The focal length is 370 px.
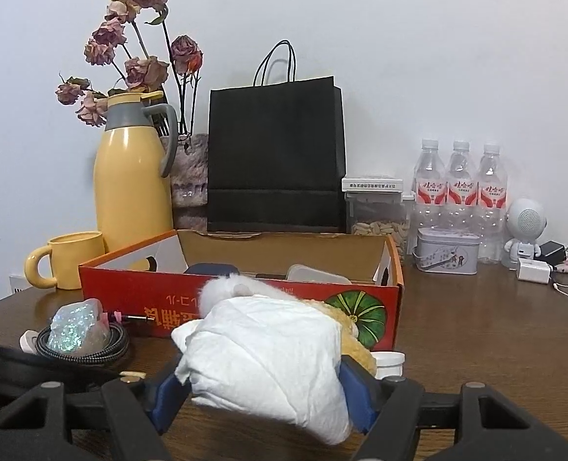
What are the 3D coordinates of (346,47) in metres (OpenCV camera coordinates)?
(0.131, -0.379, 0.681)

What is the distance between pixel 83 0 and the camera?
84.5cm

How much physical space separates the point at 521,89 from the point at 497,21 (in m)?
0.153

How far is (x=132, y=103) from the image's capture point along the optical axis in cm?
56.3

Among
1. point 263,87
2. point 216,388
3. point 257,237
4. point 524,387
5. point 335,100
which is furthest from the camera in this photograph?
point 263,87

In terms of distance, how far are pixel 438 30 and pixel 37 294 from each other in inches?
34.44

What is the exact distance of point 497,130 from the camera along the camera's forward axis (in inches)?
24.44

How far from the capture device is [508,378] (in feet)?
0.823

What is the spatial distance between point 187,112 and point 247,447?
74.8 cm

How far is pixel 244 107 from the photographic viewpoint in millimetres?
658

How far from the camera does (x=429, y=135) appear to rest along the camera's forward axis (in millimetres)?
665

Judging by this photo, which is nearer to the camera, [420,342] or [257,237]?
[420,342]

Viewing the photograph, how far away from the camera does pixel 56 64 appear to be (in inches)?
35.57

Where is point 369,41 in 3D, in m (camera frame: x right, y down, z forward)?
(0.176, -0.389, 0.666)

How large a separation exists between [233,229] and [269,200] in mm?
91

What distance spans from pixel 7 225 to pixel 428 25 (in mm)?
1439

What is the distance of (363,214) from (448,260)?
164mm

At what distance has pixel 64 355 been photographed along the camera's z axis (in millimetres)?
248

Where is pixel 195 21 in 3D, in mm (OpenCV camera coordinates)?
(-201, -507, 758)

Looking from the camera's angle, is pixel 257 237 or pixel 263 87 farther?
pixel 263 87

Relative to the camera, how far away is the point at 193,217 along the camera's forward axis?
71.9 cm

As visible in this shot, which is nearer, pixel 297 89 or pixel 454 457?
pixel 454 457

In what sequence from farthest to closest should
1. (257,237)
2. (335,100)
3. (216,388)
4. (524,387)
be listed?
(335,100)
(257,237)
(524,387)
(216,388)
